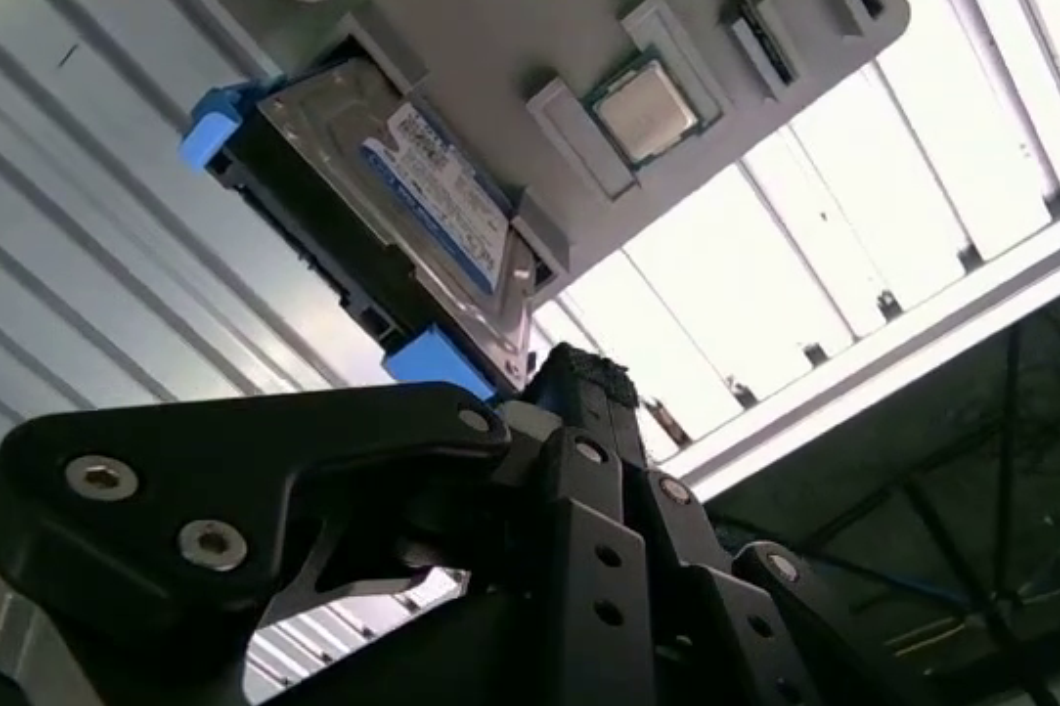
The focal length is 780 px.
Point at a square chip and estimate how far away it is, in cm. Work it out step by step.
Position in the image: (650, 112)
Endpoints: (621, 77), (669, 148)
Apparent size = sqrt((669 - 621)**2 + (148 - 77)**2) = 86 px
Real size ~ 3.4 cm
Depth = focal length * real size / apparent size = 780 * 3.4 / 86 = 30.8 cm
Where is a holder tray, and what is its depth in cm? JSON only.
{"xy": [495, 34], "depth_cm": 30.6}
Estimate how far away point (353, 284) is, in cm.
20.9
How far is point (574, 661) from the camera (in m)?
0.07
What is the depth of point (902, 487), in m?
1.39
